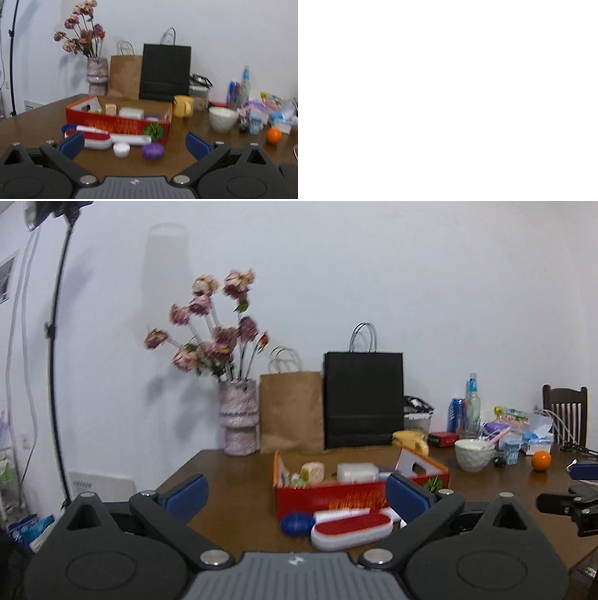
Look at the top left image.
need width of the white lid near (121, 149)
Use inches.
That'd be about 1.6 in.
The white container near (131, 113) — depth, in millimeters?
Somewhere near 588 mm.
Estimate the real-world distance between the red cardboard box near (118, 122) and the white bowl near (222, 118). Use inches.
Around 14.0 in, point to point.
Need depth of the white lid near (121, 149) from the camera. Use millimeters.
Somewhere near 372 mm.
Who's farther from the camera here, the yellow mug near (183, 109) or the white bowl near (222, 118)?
That's the yellow mug.
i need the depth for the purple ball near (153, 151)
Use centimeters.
Somewhere near 36.3 cm.
